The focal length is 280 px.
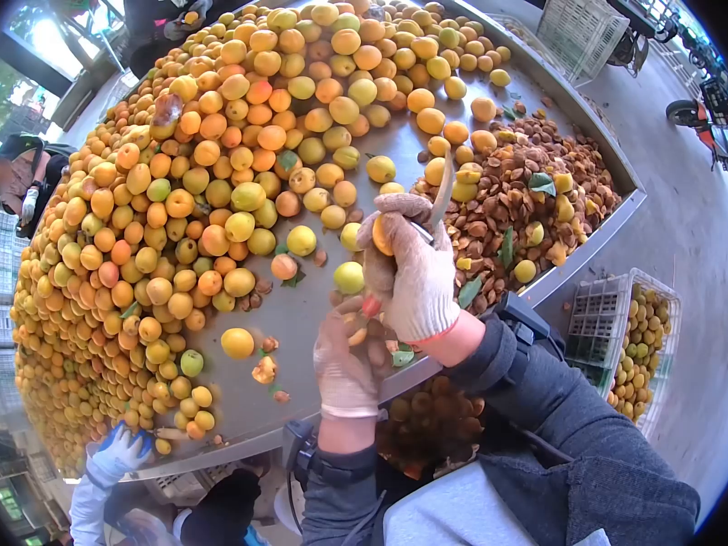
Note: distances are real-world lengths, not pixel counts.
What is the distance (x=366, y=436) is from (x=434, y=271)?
0.196 metres

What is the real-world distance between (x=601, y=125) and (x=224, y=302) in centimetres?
79.6

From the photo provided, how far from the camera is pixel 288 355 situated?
406 mm

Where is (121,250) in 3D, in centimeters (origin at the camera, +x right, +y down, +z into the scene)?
(-37.1, -3.6, 30.9)

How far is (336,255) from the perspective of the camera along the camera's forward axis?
0.424 m

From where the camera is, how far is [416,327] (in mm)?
239

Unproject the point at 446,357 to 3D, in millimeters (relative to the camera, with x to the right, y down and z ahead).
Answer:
(81, 82, 256)

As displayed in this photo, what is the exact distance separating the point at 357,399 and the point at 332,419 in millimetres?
34

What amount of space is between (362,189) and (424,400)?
1.286 ft

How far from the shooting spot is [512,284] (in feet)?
1.222

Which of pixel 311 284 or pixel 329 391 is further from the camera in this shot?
pixel 311 284

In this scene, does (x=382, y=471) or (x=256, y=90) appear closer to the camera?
(x=256, y=90)

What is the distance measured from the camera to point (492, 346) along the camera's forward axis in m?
0.240

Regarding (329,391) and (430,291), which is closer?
(430,291)

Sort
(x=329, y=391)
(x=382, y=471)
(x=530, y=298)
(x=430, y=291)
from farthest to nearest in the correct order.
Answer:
1. (x=382, y=471)
2. (x=530, y=298)
3. (x=329, y=391)
4. (x=430, y=291)

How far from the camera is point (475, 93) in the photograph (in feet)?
1.537

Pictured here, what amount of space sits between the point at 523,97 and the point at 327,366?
0.616 meters

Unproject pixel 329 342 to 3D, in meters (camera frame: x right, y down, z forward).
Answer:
(-0.034, 0.069, 0.269)

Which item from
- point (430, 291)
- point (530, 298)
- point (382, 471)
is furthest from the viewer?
point (382, 471)

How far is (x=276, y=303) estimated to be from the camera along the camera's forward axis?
41.7 cm

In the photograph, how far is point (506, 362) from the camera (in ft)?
0.777

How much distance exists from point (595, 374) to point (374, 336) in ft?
2.294

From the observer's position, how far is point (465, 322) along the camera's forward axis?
24.4 centimetres
